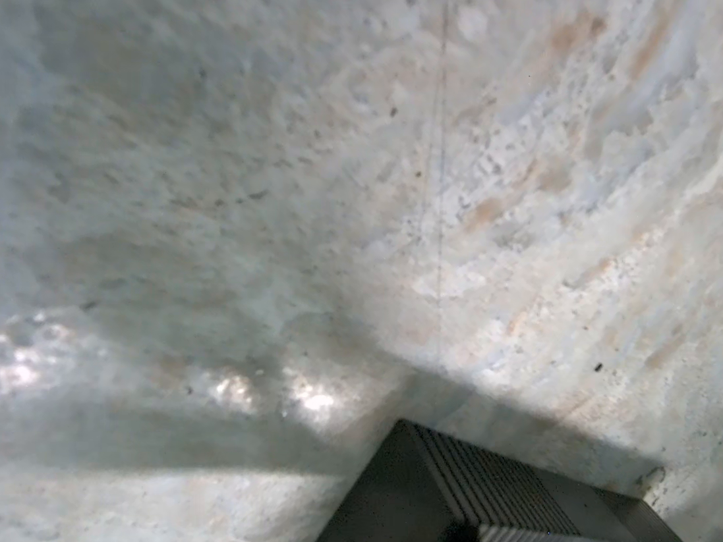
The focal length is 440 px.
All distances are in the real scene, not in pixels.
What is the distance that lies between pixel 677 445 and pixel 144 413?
0.19m

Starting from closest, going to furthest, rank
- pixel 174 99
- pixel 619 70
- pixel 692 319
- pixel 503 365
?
pixel 174 99, pixel 619 70, pixel 503 365, pixel 692 319

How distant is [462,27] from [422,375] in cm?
6.6

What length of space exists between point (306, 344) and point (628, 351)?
0.323 ft

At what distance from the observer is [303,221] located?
0.259ft

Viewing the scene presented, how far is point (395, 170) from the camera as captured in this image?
0.264 feet

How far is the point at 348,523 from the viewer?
0.340ft

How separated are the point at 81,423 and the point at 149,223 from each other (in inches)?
1.42

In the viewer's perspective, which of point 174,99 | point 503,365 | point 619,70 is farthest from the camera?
point 503,365

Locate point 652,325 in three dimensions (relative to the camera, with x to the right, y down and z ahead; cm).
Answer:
(8.7, 1.5, 12.3)

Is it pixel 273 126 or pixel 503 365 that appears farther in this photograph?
pixel 503 365

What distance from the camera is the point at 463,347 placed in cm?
10.2

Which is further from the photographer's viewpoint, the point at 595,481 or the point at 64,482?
the point at 595,481

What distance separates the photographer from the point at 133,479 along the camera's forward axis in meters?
0.09

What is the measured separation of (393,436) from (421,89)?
7.1cm

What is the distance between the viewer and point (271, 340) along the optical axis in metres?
0.09

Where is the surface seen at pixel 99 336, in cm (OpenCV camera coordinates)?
(-4.2, 1.0, 7.5)

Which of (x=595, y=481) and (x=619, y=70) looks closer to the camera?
(x=619, y=70)

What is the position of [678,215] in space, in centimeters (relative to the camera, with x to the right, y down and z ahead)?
(8.3, -1.3, 10.9)

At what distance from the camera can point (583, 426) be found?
13.2 centimetres

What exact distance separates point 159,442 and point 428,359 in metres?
0.06

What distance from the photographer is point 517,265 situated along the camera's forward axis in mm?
98

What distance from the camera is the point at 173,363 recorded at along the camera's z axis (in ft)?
0.27
